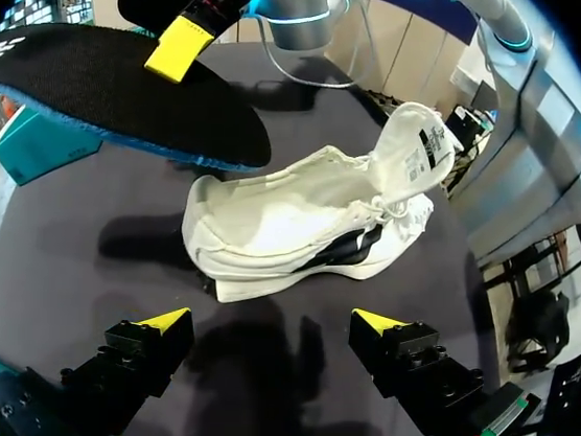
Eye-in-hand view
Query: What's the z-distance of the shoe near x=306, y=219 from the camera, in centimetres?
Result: about 23.6 centimetres
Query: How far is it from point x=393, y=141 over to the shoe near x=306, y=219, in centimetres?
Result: about 11.9 centimetres
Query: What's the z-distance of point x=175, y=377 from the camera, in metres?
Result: about 0.152 metres
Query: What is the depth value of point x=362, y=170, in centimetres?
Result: about 19.6 centimetres
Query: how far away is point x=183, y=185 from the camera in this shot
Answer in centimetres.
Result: about 27.0 centimetres
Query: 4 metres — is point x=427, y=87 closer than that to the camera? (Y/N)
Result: Y
